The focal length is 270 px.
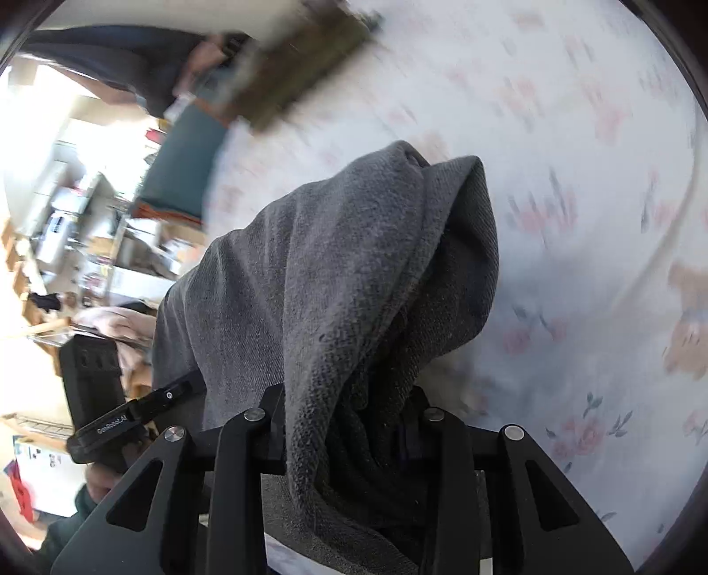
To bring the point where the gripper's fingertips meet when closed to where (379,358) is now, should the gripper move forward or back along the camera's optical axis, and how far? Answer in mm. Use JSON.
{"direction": "back", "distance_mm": 37}

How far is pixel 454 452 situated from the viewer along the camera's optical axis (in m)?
0.06

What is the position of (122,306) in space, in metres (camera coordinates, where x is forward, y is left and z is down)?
(1.680, 1.791, 0.096)

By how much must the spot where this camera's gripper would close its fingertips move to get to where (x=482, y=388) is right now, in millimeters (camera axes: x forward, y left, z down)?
(13, -83, 20)

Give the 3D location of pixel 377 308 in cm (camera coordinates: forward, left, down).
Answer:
(8.0, -1.0, 0.4)

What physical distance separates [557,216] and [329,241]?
14.5 cm

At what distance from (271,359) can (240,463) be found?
0.07 meters

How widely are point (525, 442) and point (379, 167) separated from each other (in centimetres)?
10.8

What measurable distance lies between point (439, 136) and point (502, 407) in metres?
0.22

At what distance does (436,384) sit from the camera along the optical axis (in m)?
0.16

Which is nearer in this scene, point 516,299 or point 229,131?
point 516,299

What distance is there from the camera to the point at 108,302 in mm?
1627

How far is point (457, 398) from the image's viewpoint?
0.498 ft

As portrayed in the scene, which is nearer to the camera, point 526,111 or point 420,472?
point 420,472

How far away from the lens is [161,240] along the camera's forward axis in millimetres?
785

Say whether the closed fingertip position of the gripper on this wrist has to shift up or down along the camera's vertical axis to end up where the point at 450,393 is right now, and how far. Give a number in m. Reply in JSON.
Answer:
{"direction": "down", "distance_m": 0.026}

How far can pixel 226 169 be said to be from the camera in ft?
1.76

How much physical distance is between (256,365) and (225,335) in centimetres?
3.1

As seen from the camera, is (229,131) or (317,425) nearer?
(317,425)

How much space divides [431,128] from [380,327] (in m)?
0.22

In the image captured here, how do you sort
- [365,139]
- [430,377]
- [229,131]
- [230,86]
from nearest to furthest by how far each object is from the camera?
[430,377] < [365,139] < [230,86] < [229,131]

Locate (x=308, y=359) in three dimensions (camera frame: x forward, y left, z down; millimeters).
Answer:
(80, 11, 20)

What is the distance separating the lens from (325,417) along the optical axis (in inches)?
2.86

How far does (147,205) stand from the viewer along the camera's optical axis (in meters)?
0.44

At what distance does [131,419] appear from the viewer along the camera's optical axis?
0.17 metres

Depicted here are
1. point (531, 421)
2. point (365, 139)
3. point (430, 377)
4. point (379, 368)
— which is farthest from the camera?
point (365, 139)

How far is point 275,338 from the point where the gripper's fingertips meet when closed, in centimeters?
3.9
